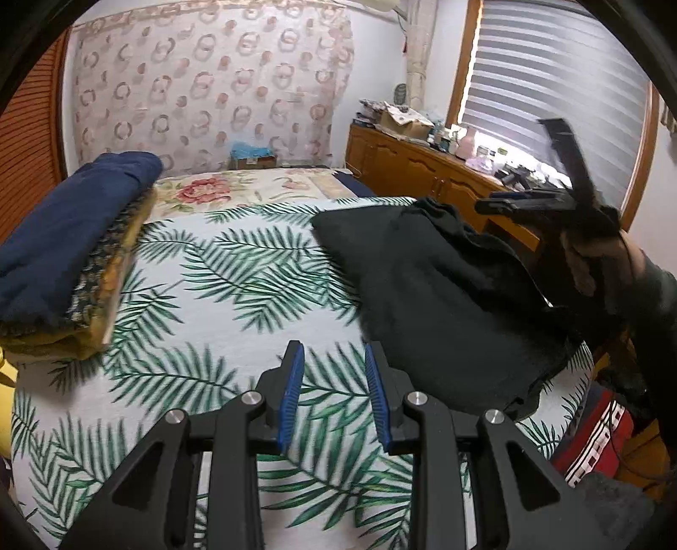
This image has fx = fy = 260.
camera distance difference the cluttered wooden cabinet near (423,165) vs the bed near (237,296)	49.3 inches.
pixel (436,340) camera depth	8.5 inches.
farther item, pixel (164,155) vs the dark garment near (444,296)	Pixel (164,155).
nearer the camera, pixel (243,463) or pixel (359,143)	Pixel (243,463).
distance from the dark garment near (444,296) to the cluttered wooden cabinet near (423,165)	59.3 inches.
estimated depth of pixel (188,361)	6.8 inches.
